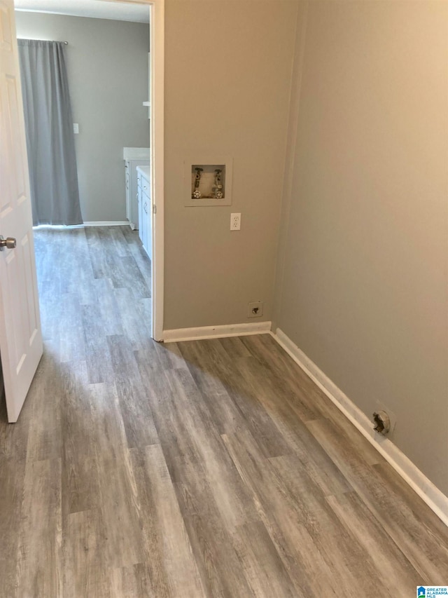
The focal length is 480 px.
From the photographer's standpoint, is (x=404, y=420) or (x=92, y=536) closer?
(x=92, y=536)

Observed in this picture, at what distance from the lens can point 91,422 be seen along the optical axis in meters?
2.46

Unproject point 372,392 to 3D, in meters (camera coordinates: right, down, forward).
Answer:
(0.75, 0.47, 2.42)

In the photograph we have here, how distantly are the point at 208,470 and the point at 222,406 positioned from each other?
525 mm

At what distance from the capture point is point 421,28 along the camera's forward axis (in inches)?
75.7

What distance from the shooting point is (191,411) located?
2.60m

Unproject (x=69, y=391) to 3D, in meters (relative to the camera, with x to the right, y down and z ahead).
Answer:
(-0.87, 0.52, 2.70)

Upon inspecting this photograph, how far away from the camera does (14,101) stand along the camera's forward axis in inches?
94.2

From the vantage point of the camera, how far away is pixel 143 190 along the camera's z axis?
5098 millimetres

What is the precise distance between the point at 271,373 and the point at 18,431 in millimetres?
1489

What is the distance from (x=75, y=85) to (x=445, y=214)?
5232 millimetres

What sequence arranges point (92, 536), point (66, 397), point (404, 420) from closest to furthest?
point (92, 536) → point (404, 420) → point (66, 397)

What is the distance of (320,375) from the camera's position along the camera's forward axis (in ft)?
9.55

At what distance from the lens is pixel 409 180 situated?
2.04 meters

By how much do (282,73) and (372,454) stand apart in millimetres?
2292

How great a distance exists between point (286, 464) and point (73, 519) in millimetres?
960

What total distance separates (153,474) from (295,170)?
2025 millimetres

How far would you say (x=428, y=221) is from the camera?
76.6 inches

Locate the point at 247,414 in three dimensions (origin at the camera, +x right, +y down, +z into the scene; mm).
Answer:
(128, 628, 2596)

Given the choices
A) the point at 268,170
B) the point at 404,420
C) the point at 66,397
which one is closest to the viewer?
the point at 404,420

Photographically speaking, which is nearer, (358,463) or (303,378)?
(358,463)

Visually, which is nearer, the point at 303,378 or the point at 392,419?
the point at 392,419

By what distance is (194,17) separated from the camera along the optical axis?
108 inches
